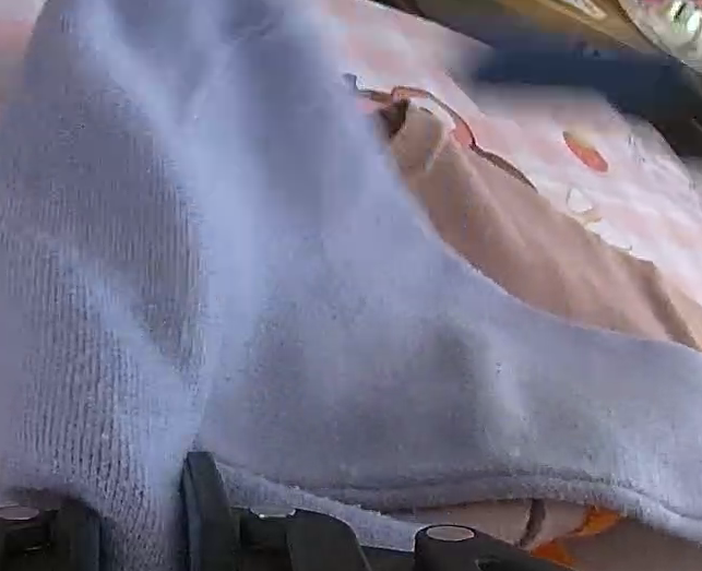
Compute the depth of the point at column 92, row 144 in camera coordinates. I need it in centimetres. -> 15.4 cm or so.
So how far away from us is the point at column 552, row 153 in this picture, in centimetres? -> I'd say 47.9 cm.
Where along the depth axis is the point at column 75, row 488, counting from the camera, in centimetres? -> It's 11.2 cm away.
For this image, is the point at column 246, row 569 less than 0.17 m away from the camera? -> yes
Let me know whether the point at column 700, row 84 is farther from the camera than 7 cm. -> yes
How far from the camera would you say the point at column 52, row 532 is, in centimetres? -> Roughly 9.8 cm from the viewpoint.
